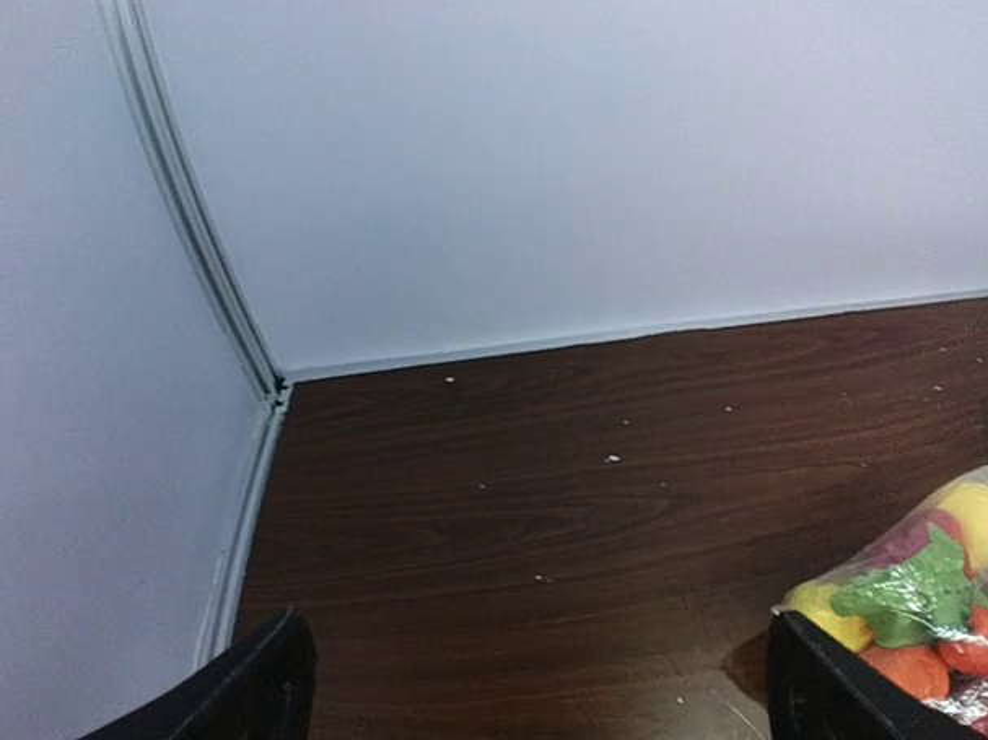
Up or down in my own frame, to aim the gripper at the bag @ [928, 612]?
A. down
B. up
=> A.
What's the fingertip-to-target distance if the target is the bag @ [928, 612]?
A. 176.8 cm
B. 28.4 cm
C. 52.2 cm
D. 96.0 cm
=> B.
